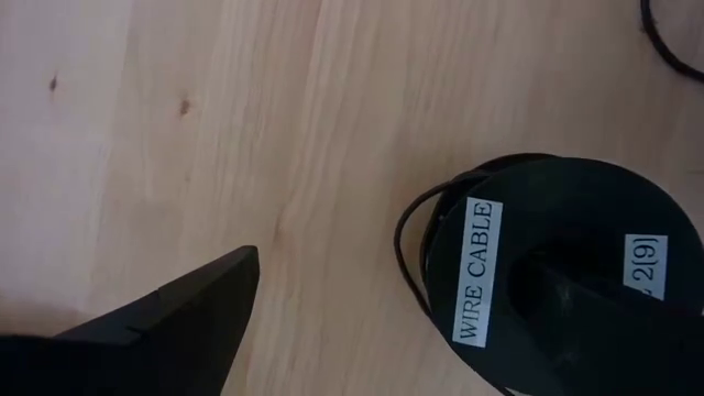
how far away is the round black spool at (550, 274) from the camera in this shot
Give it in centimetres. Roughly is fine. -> 9 cm
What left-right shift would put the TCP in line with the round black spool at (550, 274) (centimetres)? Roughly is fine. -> Right 4 cm
